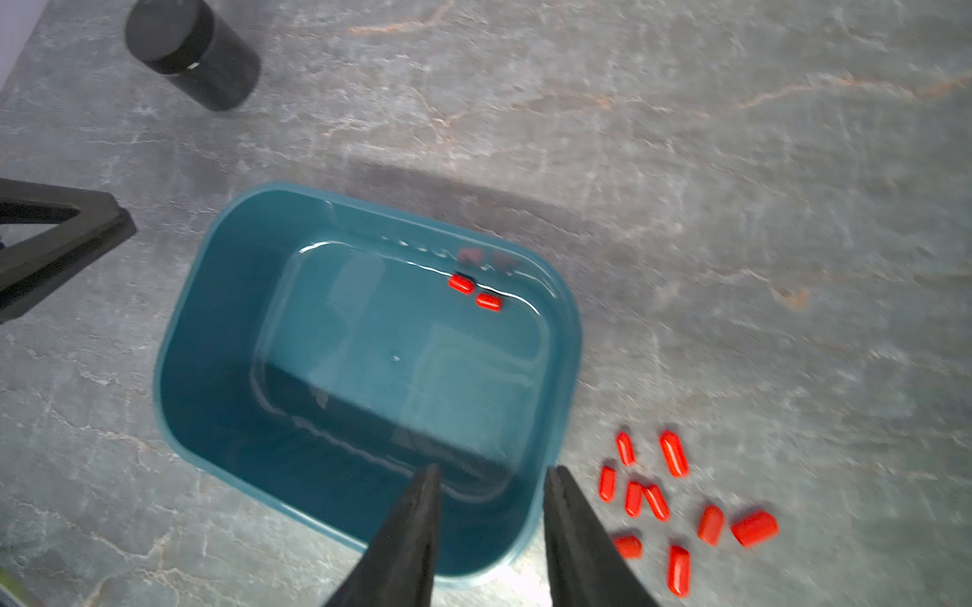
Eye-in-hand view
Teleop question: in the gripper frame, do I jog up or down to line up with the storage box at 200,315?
down
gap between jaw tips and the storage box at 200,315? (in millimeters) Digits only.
231
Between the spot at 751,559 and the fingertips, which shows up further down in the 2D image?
the spot at 751,559
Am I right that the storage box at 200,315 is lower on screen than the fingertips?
no
